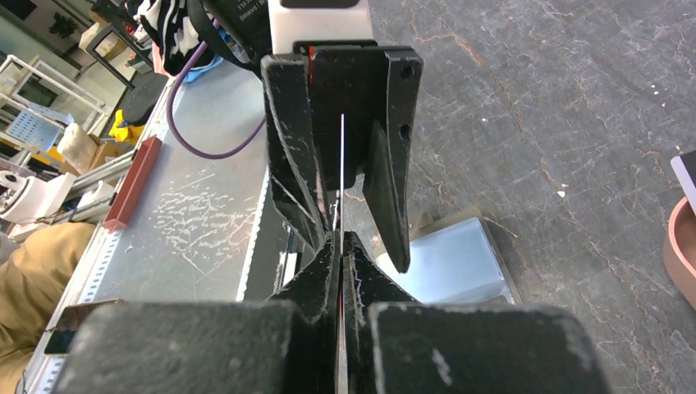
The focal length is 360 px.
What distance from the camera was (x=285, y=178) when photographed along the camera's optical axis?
221mm

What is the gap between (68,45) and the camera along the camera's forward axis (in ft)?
14.831

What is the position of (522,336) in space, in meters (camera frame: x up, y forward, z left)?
(-0.012, 0.031, -0.016)

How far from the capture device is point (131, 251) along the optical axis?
58.7 centimetres

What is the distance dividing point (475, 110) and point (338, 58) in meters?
0.224

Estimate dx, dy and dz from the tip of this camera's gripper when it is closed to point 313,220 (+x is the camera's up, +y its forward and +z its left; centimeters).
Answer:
(0.4, 5.1, 1.7)

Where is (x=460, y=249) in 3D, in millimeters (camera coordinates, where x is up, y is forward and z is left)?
(-42, 290, -94)

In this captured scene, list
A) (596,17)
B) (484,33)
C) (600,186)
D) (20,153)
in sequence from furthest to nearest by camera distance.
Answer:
(20,153) → (484,33) → (596,17) → (600,186)

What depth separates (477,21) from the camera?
433mm

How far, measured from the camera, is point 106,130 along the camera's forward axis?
145.28 inches

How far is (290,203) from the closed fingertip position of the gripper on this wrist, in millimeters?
88

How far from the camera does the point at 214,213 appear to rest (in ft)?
1.692

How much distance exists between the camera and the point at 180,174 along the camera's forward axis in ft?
2.075

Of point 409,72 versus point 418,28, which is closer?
point 409,72

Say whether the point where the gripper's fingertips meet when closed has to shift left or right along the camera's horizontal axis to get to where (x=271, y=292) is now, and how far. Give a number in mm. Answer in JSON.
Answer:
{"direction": "left", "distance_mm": 80}

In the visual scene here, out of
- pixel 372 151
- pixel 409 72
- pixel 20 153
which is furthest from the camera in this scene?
pixel 20 153

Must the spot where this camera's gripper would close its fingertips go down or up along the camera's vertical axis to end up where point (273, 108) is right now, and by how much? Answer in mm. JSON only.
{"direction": "up", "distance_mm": 63}

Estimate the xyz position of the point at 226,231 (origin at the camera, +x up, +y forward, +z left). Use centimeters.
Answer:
(-4.5, 48.0, 16.3)

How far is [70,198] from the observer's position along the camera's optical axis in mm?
846

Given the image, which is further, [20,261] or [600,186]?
[20,261]

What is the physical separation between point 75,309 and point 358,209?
51.1cm

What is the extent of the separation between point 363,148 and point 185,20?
0.751m

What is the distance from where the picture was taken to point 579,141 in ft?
0.968

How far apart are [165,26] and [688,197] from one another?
0.925 metres

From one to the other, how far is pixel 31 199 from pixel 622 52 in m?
1.086

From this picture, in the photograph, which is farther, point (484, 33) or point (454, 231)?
point (484, 33)

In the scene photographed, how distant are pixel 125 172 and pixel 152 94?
111.8 cm
